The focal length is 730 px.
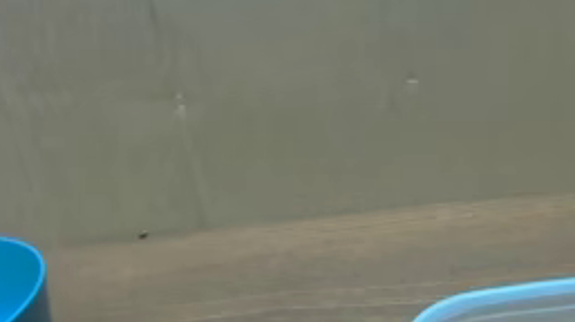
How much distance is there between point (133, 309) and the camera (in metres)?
0.54

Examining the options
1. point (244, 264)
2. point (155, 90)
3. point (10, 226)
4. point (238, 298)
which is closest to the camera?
point (238, 298)

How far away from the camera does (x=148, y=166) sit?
0.65 metres

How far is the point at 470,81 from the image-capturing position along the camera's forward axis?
582mm

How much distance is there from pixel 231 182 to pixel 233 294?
0.13 meters

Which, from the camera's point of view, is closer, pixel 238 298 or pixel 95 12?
pixel 238 298

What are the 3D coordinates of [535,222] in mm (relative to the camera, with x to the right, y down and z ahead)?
(196, 48, 557)

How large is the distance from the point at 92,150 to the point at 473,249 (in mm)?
334

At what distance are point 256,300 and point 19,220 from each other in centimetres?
27.9

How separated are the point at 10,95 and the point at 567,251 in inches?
18.37

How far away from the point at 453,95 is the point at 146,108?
25.4cm

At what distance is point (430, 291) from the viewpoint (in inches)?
19.16

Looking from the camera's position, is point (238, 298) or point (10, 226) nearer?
point (238, 298)

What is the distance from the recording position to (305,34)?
0.59 meters

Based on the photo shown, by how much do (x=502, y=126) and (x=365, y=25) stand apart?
139mm

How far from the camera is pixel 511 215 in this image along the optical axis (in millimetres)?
574

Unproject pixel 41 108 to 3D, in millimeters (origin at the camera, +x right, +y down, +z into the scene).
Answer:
(-204, -42, 639)

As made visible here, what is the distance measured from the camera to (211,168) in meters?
0.64

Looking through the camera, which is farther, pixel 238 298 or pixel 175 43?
pixel 175 43

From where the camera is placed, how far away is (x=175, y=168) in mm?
644

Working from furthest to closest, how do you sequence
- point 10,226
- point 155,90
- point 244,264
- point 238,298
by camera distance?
point 10,226 > point 155,90 > point 244,264 > point 238,298

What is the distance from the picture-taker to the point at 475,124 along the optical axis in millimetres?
594

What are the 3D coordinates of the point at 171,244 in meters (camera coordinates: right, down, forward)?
(-0.099, 0.074, 0.640)
